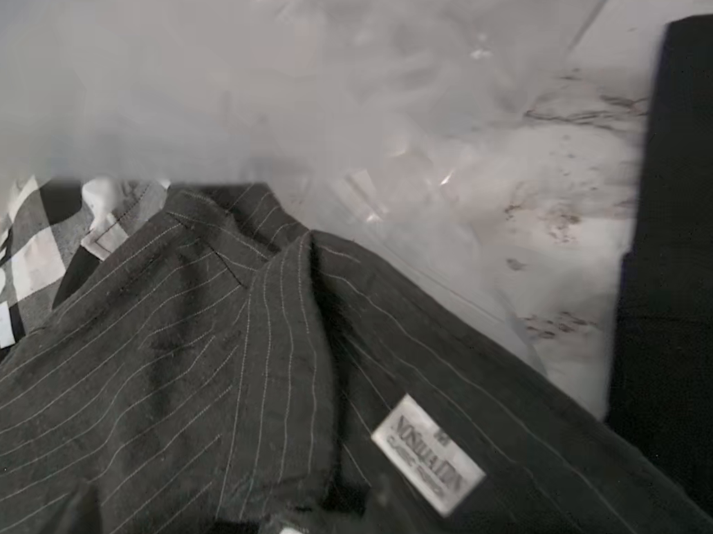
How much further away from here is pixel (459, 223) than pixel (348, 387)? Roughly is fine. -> roughly 7 cm
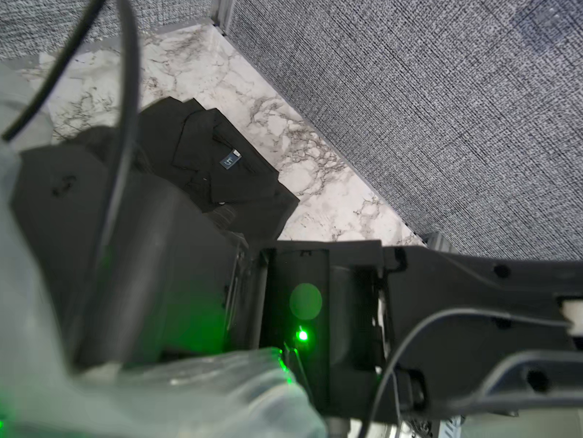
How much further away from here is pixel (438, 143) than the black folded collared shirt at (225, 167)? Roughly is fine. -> roughly 13 cm
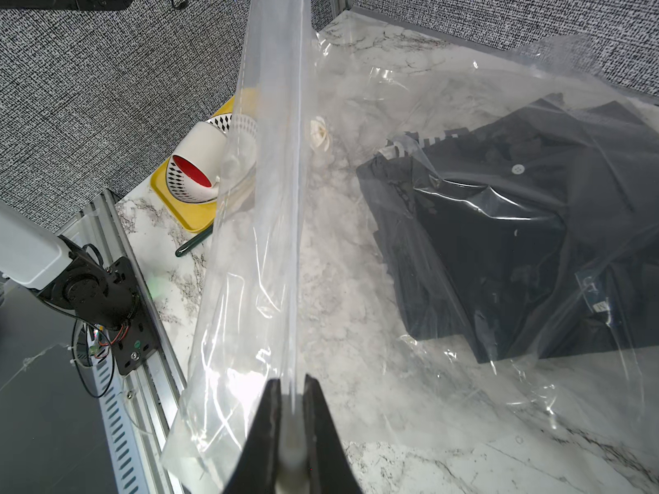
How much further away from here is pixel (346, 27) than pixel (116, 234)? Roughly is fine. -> roughly 15 cm
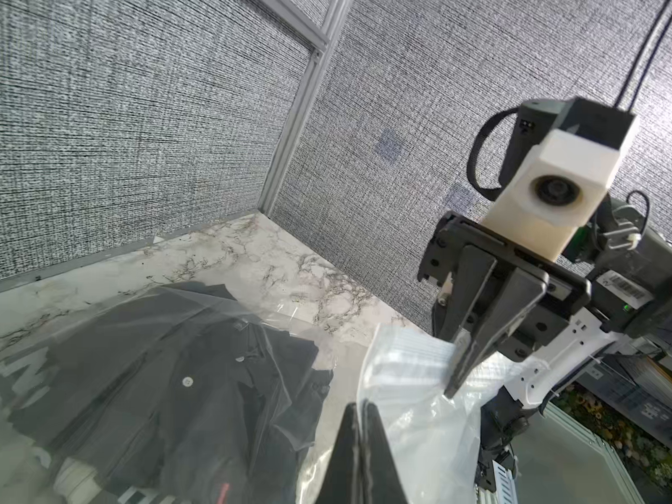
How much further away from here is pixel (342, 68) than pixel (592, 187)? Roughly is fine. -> roughly 63 cm
